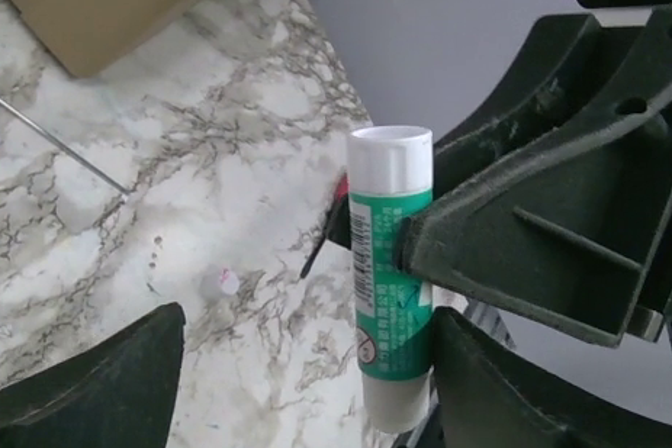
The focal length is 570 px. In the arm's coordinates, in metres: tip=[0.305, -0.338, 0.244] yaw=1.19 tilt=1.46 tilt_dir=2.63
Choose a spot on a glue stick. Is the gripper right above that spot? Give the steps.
Glue stick: pixel (389, 157)
Where the gripper would land: (305, 319)
Error right in the image ≈ -0.019 m, after correcting for the viewing angle (in raw pixels, the point is right of the landing spot)
Error up in the image ≈ 0.018 m
Image right, in the arm's axes = (cos(yaw), sin(yaw)) = (cos(1.19), sin(1.19)) = (0.372, 0.928)
Image up, in the arm's axes = (-sin(yaw), cos(yaw)) = (-0.928, 0.372)
Move = error right × image right + error up × image up = -0.019 × (0.372, 0.928) + 0.018 × (-0.928, 0.372) = (-0.024, -0.011) m
New position = tip + move = (0.305, -0.338) + (-0.024, -0.011) = (0.281, -0.349) m
Length of the move = √((-0.024)² + (-0.011)²) = 0.026 m
Lined up (within 0.02 m)? 0.026 ≥ 0.02, so no
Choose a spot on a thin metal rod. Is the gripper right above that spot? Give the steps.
Thin metal rod: pixel (44, 132)
Where the gripper would land: (305, 319)
Error right in the image ≈ -0.018 m
Error up in the image ≈ 0.185 m
Image right, in the arm's axes = (cos(yaw), sin(yaw)) = (cos(1.19), sin(1.19)) = (0.372, 0.928)
Image up, in the arm's axes = (-sin(yaw), cos(yaw)) = (-0.928, 0.372)
Move = error right × image right + error up × image up = -0.018 × (0.372, 0.928) + 0.185 × (-0.928, 0.372) = (-0.178, 0.052) m
New position = tip + move = (0.305, -0.338) + (-0.178, 0.052) = (0.127, -0.286) m
Length of the move = √((-0.178)² + 0.052²) = 0.185 m
Lined up (within 0.02 m)? 0.185 ≥ 0.02, so no
